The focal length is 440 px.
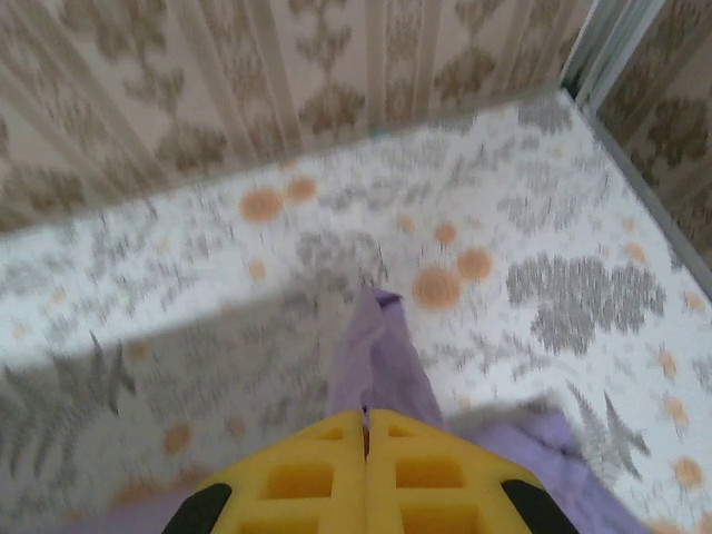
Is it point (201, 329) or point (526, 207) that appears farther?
point (526, 207)

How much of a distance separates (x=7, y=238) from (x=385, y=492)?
1.594 ft

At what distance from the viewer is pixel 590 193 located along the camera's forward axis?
0.405 meters

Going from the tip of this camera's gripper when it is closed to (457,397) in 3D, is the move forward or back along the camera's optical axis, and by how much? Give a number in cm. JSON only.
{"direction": "forward", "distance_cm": 23.9}

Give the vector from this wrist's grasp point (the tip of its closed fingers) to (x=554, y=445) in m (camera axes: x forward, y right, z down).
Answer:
(0.220, 0.141, 0.094)

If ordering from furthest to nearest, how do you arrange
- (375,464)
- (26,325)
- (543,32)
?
(543,32)
(26,325)
(375,464)

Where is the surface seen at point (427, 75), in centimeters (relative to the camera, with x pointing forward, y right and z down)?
(42.8, 6.8, -19.0)

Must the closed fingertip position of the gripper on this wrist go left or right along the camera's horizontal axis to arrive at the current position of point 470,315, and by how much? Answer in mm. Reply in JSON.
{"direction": "right", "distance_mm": 90}

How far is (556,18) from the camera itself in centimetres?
41.5

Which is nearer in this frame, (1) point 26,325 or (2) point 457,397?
(2) point 457,397

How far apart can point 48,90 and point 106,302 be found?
172 millimetres

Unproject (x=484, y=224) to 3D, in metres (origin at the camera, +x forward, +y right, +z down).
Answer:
(0.395, 0.114, -0.039)

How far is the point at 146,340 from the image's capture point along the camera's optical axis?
0.360 m

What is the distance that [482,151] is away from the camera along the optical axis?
429 mm

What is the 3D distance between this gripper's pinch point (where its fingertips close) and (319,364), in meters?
0.260

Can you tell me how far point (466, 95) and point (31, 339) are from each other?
0.478 meters

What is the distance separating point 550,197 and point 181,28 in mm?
339

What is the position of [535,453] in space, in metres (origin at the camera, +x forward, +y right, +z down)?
(0.308, 0.126, 0.134)

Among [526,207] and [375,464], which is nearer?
[375,464]

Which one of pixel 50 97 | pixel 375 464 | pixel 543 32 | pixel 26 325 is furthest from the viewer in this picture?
pixel 543 32

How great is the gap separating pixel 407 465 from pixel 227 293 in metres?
0.328

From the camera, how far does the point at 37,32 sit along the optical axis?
28.8 centimetres

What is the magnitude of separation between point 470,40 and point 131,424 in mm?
443

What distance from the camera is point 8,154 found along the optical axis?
14.13 inches

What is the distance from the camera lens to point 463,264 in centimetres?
37.9

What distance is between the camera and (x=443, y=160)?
42.6 cm

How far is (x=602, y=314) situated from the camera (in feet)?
1.169
